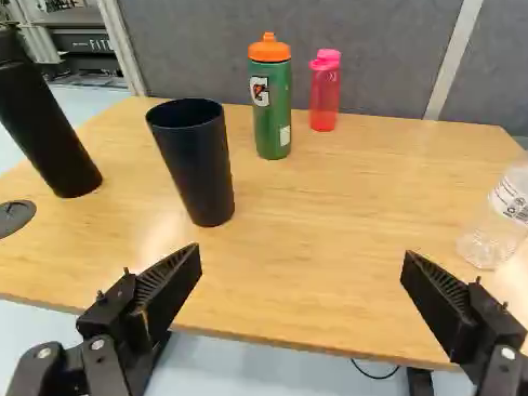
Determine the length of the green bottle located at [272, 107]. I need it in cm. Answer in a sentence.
The length of the green bottle located at [272, 107] is about 22.5 centimetres.

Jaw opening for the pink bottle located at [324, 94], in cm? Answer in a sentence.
The pink bottle located at [324, 94] measures 6.6 centimetres across.

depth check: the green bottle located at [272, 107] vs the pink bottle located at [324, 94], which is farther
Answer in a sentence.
Of the two, the green bottle located at [272, 107] and the pink bottle located at [324, 94], the farther is the pink bottle.

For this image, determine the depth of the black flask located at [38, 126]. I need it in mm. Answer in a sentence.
The black flask located at [38, 126] appears at a camera distance of 357 millimetres.

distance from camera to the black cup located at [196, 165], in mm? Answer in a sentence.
Along the camera's viewing axis, the black cup located at [196, 165] is 317 millimetres out.

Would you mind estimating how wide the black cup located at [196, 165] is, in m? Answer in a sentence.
For the black cup located at [196, 165], the width is 0.078 metres.

